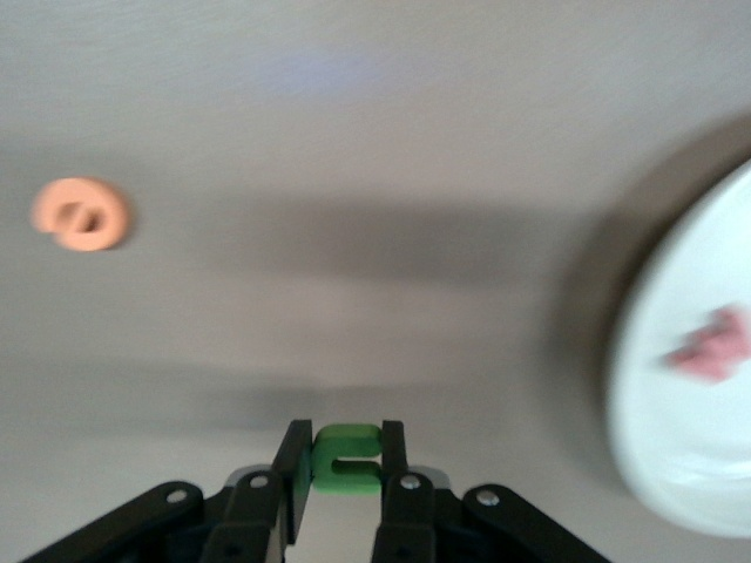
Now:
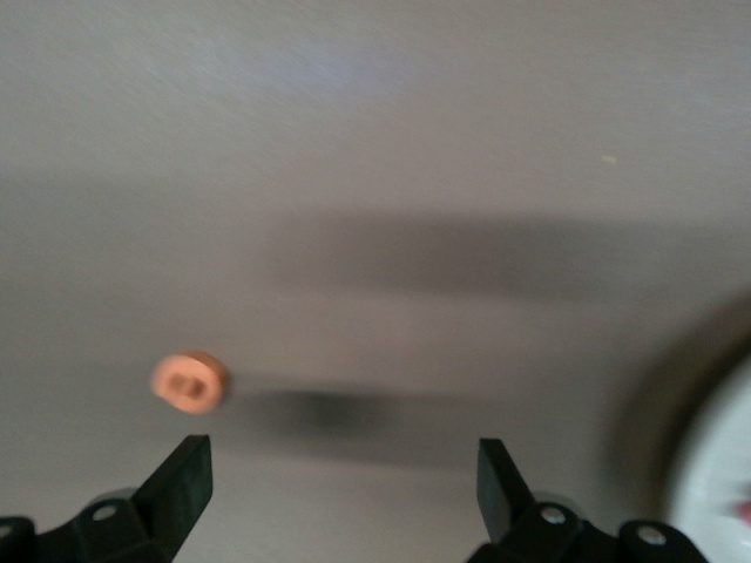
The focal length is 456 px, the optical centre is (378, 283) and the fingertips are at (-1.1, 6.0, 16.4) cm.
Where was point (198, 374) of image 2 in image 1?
[96, 202]
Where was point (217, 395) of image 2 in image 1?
[118, 229]
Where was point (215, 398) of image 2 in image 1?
[115, 231]
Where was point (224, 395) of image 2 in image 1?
[128, 230]
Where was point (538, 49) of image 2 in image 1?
out of view
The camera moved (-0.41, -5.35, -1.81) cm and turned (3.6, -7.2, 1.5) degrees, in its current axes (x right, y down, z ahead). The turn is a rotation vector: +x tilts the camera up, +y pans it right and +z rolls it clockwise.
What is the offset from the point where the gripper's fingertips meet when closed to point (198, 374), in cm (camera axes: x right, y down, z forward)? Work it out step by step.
In image 1: (96, 202)
Lens distortion: small
Corrected for the turn = (96, 202) rotated by (-3.6, 7.2, -1.5) degrees = (170, 242)
Shift in y = 242 - 374 = -132 px
Pixels from centre = 242 - 283 = -41 px
Depth = (focal length * move down - pixels from centre * move ahead) / shift = (456 * (-5.35) - (-41) * (-1.81)) / (-132) = (-2439.6 - 74.21) / (-132) = -2513.81 / (-132) = 19.0 cm
Right of the camera = (x - centre x) * depth / focal length = (198 - 378) * 19.0 / 456 = -7.5 cm
Down from the camera = (y - centre y) * depth / focal length = (374 - 283) * 19.0 / 456 = 3.8 cm
Offset = (right, down, depth) - fingertips = (-7.5, 3.8, 19.0) - (-1.1, 6.0, 16.4) = (-6.4, -2.2, 2.6) cm
Between the fingers? no
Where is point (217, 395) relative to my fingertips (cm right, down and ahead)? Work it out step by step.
In image 1: (118, 229)
Lens distortion: small
Corrected for the turn = (118, 229) rotated by (-3.6, 7.2, -1.5) degrees = (189, 266)
Shift in y = 266 - 395 = -129 px
Pixels from centre = 266 - 283 = -17 px
Depth = (focal length * move down - pixels from centre * move ahead) / shift = (456 * (-5.35) - (-17) * (-1.81)) / (-129) = (-2439.6 - 30.77) / (-129) = -2470.37 / (-129) = 19.2 cm
Right of the camera = (x - centre x) * depth / focal length = (217 - 378) * 19.2 / 456 = -6.8 cm
Down from the camera = (y - centre y) * depth / focal length = (395 - 283) * 19.2 / 456 = 4.7 cm
Offset = (right, down, depth) - fingertips = (-6.8, 4.7, 19.2) - (-1.1, 6.0, 16.4) = (-5.7, -1.3, 2.8) cm
Between the fingers? no
